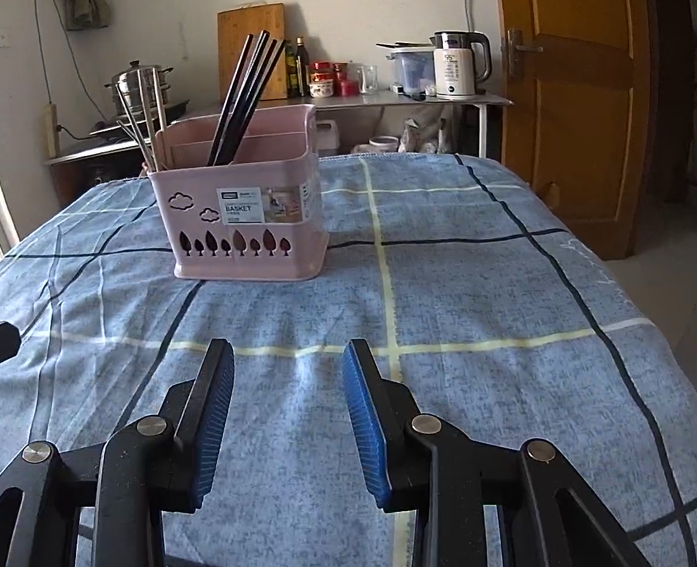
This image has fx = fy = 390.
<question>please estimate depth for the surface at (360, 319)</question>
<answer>29.0 centimetres</answer>
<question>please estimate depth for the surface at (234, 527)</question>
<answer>15.8 centimetres</answer>
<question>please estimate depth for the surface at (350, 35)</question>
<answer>143.7 centimetres</answer>
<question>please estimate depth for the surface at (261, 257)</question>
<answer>34.2 centimetres</answer>
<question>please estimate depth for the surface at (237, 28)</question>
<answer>137.7 centimetres</answer>
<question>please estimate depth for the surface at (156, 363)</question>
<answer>25.5 centimetres</answer>
